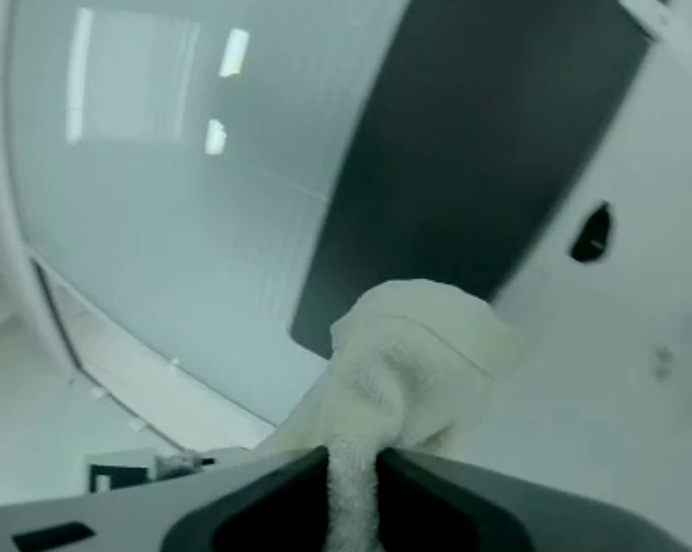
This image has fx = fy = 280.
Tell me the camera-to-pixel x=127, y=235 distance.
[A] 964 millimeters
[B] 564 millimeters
B
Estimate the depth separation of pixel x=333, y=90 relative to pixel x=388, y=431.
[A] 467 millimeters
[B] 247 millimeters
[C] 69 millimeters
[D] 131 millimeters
B
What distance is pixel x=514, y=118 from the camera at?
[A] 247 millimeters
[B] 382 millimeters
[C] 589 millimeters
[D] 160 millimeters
A
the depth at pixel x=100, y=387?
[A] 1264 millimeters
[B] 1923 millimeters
A
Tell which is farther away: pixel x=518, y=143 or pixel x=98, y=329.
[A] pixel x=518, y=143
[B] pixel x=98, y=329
B
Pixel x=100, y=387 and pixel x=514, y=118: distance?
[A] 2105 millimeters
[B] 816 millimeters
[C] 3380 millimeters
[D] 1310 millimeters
A
